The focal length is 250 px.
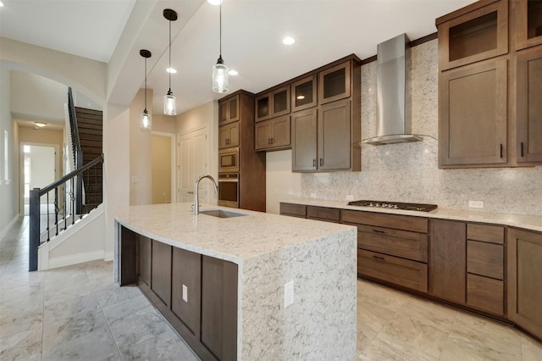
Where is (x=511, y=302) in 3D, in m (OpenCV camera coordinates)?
(1.96, 0.99, 1.99)

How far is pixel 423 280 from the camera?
8.11ft

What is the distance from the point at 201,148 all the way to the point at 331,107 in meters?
3.11

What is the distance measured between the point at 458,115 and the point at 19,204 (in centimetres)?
1103

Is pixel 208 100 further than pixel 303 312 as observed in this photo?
Yes

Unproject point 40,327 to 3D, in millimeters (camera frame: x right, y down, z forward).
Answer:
(-1898, 1209, 2020)

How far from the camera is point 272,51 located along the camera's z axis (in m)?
3.16

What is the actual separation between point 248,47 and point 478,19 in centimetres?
241

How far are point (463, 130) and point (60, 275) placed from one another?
4899 millimetres

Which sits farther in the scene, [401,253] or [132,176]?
[132,176]

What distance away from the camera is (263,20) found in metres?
2.53

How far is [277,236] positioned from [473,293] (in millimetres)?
2057

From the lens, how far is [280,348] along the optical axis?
1188mm

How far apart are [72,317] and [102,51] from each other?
3.22m

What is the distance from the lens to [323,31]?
273 cm

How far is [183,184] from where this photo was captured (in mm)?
6051

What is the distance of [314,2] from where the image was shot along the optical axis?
2283 mm

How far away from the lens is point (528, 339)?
1891 mm

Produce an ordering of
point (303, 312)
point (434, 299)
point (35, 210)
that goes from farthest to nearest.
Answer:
point (35, 210) → point (434, 299) → point (303, 312)

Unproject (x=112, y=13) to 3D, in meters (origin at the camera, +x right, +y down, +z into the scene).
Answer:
(-1.65, -1.73, 2.55)

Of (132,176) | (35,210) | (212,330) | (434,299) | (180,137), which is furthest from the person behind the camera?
(180,137)

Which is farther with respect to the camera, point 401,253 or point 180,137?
point 180,137

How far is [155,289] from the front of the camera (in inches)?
92.6
